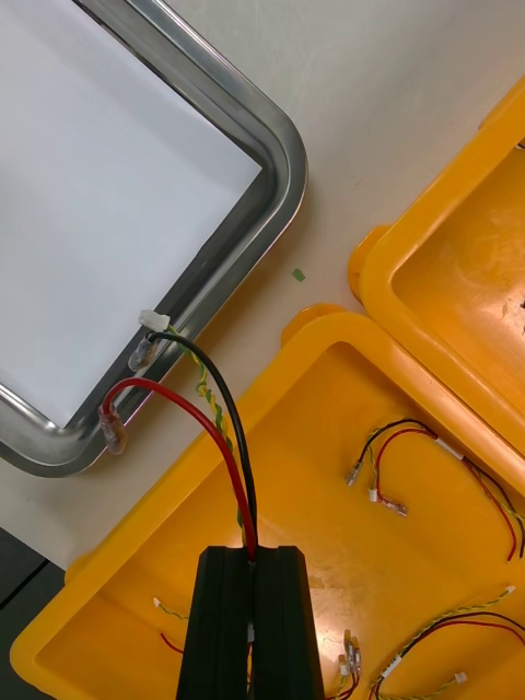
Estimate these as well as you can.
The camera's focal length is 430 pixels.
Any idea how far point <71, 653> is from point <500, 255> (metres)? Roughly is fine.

Roughly 0.37m in a straight line.

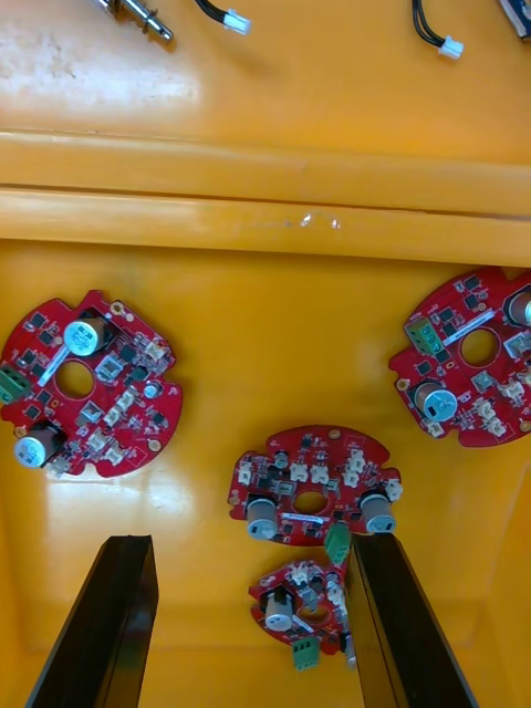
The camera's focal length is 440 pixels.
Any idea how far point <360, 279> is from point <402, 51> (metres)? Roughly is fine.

Roughly 0.10m in a straight line.

